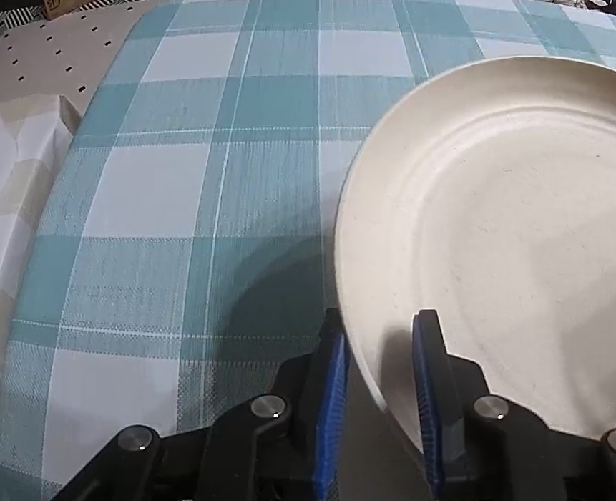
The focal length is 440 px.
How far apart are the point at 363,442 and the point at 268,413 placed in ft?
0.407

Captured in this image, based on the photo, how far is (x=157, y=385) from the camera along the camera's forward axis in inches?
7.96

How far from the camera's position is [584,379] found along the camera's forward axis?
0.400ft

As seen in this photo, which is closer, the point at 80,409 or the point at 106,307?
the point at 80,409

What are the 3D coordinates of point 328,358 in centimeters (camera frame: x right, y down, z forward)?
(0.4, 2.5, 10.0)

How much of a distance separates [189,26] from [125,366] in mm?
324

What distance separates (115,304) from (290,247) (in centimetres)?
10.4

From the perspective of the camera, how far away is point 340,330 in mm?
113

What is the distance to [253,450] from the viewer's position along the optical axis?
0.070 metres

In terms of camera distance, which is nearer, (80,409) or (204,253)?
(80,409)

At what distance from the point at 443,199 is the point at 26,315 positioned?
0.771 ft

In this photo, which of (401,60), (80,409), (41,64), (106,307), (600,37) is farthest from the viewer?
(41,64)

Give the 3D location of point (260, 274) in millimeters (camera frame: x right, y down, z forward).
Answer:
(-26, 13, 236)

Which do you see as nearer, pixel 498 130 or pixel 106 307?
pixel 498 130

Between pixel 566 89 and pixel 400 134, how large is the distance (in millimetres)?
90

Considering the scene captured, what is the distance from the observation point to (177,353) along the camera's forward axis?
8.34 inches

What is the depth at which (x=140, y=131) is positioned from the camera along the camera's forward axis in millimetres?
301

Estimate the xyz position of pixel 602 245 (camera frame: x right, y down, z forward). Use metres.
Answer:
(0.113, 0.000, 0.143)

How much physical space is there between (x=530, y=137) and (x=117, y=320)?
224 millimetres

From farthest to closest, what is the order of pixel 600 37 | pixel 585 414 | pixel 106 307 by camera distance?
pixel 600 37 > pixel 106 307 > pixel 585 414

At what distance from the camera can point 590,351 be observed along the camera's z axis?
0.126m

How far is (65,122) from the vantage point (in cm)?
45.9

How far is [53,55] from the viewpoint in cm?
116.3
